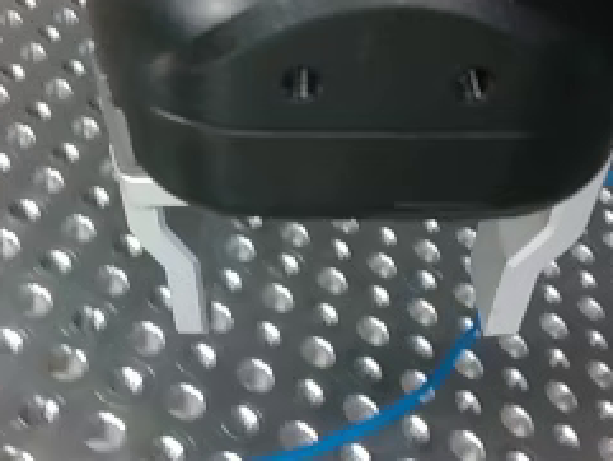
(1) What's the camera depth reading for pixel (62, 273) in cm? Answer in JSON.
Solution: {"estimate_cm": 19.2}
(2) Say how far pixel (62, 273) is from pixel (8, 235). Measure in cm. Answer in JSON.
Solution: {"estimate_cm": 1.8}
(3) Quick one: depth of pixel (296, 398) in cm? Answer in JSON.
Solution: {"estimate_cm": 18.6}
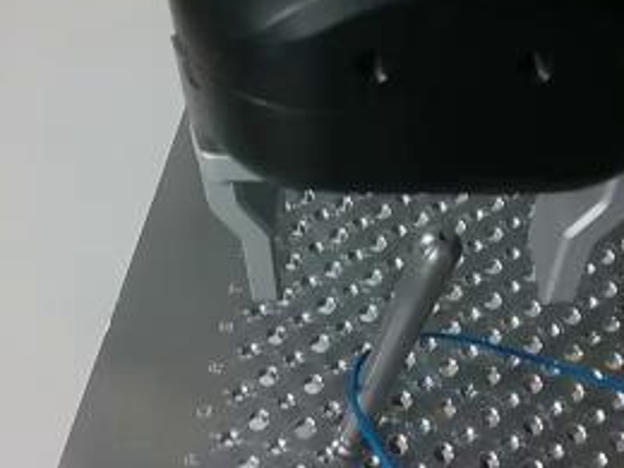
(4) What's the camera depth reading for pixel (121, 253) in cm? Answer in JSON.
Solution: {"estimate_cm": 34.6}
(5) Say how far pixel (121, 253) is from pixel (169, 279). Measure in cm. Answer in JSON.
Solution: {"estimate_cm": 2.6}
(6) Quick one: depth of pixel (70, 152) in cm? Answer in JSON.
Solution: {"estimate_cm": 37.4}
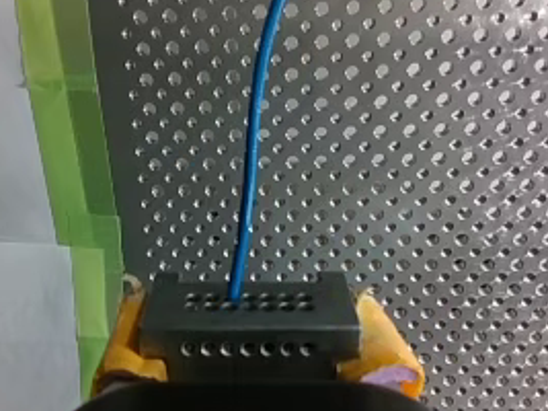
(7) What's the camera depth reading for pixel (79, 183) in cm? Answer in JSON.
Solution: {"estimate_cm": 45.4}
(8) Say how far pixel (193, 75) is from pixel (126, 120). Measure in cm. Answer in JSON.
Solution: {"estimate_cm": 5.9}
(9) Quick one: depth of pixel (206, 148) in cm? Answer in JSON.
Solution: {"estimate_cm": 44.1}
